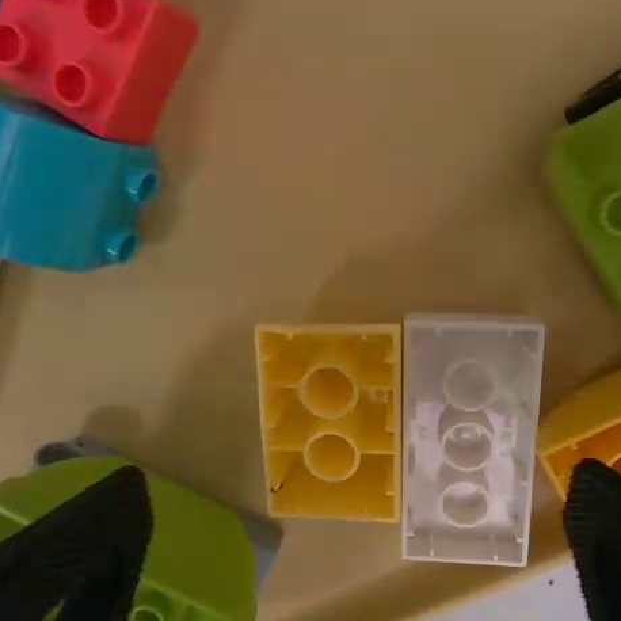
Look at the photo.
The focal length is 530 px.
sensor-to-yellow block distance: 127 mm
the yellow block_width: 32 mm
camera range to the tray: 129 mm
